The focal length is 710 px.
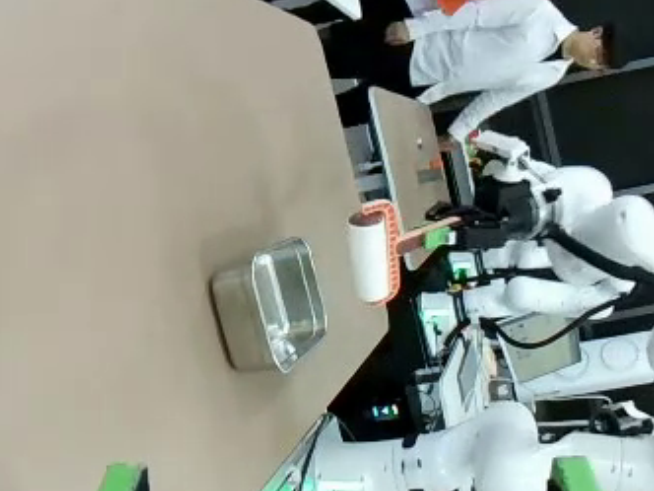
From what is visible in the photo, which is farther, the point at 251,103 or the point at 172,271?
the point at 251,103

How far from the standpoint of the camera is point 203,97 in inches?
31.34

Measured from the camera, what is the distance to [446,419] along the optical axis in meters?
2.342

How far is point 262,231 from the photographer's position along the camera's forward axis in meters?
0.881

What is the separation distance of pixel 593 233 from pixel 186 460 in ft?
2.042

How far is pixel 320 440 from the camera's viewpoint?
1.267m

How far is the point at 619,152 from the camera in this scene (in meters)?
4.523

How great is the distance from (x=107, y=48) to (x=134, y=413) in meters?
0.328

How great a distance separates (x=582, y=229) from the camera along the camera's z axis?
950 millimetres

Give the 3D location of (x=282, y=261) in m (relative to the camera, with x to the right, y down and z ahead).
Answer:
(-0.051, 0.018, 0.819)

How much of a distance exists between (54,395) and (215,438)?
0.746 ft

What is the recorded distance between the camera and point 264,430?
77.1cm

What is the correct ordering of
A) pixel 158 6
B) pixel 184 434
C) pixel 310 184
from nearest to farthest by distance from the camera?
pixel 184 434 → pixel 158 6 → pixel 310 184

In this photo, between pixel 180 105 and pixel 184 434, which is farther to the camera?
pixel 180 105

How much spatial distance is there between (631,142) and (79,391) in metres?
4.630

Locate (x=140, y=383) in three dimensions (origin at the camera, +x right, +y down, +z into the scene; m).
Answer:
(-0.156, 0.114, 0.575)

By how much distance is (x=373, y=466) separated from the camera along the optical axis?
1185 mm

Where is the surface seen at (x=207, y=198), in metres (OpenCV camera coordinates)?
(-0.129, -0.051, 0.764)

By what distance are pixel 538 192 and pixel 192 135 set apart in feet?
1.565

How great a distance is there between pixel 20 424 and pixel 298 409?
18.55 inches

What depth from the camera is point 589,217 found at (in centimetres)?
94.3

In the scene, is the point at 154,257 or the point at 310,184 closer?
the point at 154,257

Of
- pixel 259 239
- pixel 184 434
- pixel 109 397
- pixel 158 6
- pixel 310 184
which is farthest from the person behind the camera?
pixel 310 184
